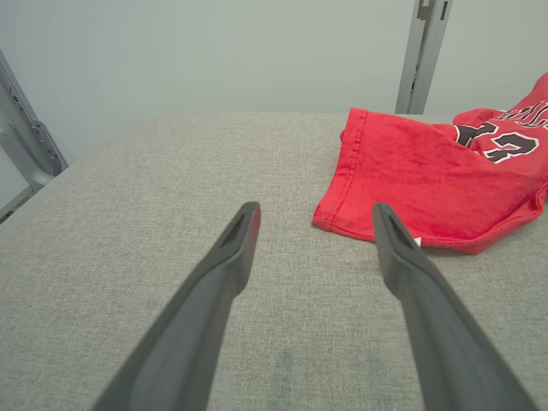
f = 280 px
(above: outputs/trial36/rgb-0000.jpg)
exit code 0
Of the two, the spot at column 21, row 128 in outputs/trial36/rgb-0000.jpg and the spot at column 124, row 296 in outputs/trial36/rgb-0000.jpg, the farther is the spot at column 21, row 128 in outputs/trial36/rgb-0000.jpg.
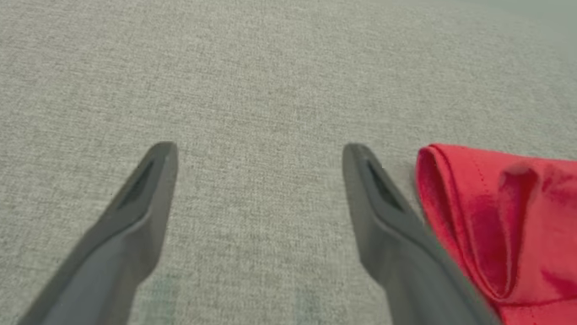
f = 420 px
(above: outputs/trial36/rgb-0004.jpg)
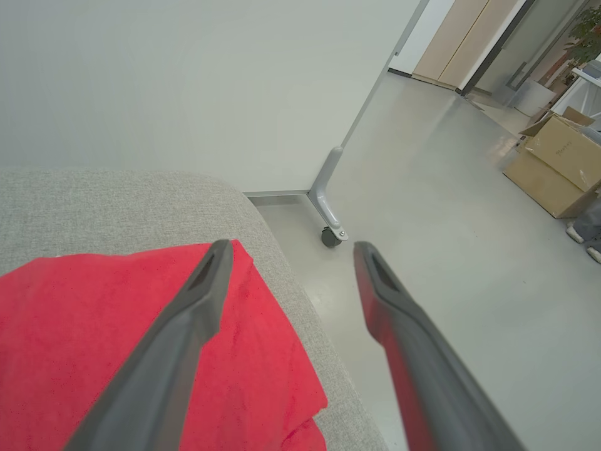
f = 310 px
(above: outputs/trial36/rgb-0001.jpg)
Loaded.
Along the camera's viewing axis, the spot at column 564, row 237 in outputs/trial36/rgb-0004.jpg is 16.7 cm out.
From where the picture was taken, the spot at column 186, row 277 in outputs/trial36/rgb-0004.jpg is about 14.1 cm away.
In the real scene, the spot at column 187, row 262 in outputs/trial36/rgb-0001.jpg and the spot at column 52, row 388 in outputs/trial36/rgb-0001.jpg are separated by 10.1 cm, point to point.
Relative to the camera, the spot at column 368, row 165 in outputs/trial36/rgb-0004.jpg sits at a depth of 9.8 cm.
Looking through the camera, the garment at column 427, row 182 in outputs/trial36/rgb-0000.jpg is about 21.8 cm away.
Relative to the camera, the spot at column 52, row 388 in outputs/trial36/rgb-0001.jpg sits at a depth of 13.4 cm.
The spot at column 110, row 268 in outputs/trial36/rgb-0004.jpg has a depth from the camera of 7.0 cm.
